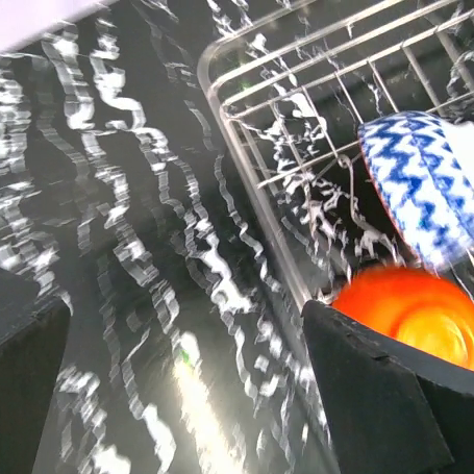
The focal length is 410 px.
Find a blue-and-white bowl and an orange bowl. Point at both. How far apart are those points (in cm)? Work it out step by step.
Blue-and-white bowl: pixel (439, 179), depth ~ 22.9 cm
Orange bowl: pixel (409, 304), depth ~ 26.7 cm
Gap in the image plane ~ 7.6 cm
Depth gap = 26.7 - 22.9 = 3.8 cm
Distance = sqrt(gap in the image plane**2 + depth gap**2) = sqrt(7.6**2 + 3.8**2) = 8.5 cm
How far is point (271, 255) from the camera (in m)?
0.36
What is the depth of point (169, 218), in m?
0.37
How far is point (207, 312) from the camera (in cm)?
36.2
